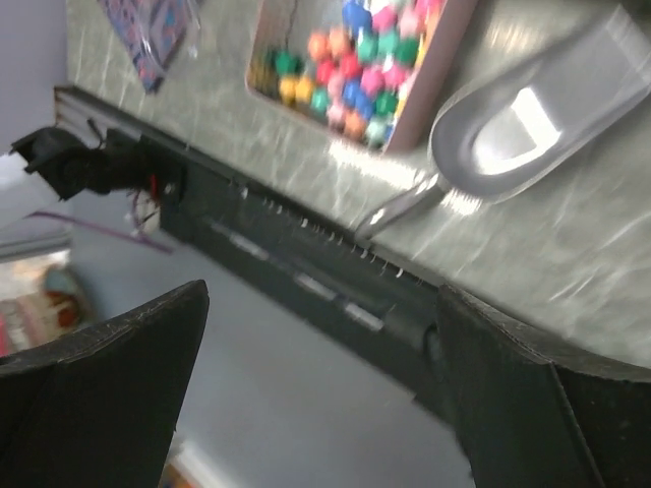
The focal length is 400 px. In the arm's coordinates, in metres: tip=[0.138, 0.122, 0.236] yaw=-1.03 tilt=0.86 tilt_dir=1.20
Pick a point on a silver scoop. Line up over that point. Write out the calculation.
Silver scoop: pixel (502, 132)
Spot straight below the gripper: (489, 212)
Offset right in the picture ≈ 0.005 m
Offset up in the picture ≈ 0.063 m
Picture right, in the arm's axes = (cos(yaw), sin(yaw)) = (cos(-1.03), sin(-1.03)) = (0.515, -0.857)
Picture up, in the arm's axes = (-sin(yaw), cos(yaw)) = (0.857, 0.515)
Move = offset right · picture right + offset up · picture up = 0.005 · (0.515, -0.857) + 0.063 · (0.857, 0.515) = (0.057, 0.028) m
Target = tip + move = (0.138, 0.122) + (0.057, 0.028) = (0.195, 0.150) m
Length of the move = √(0.057² + 0.028²) = 0.064 m
Lined up before the move (within 0.02 m)? 0.064 ≥ 0.02, so no
